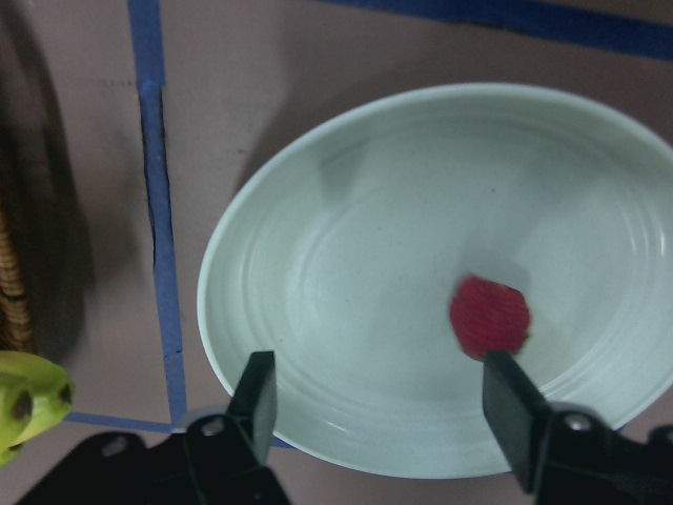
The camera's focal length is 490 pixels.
Operator: How far back from the lens is point (484,16)? Tell me briefly.
Robot: Around 5.8 inches.
Operator: How far off is point (355,314) from whoever took this picture? Tell me briefly.
Robot: 8.4 inches or so.
Operator: Distance from camera: which is greater, point (120,106) or point (218,374)? Tell me briefly.
Robot: Point (218,374), by depth.
